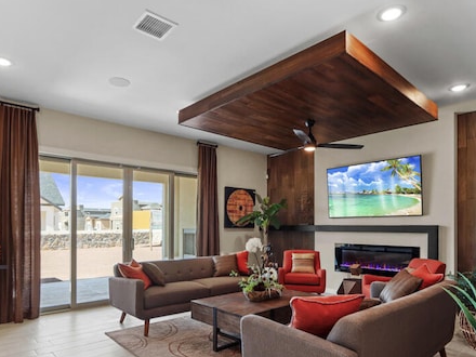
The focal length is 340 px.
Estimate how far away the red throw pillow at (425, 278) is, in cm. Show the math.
Edge pixels: (420, 286), (444, 275)
Physical size ~ 25.4 cm
Apparent size = sqrt((444 - 420)**2 + (286 - 275)**2) = 26 px
Depth = focal length * physical size / apparent size = 340 * 25.4 / 26 = 332.2 cm
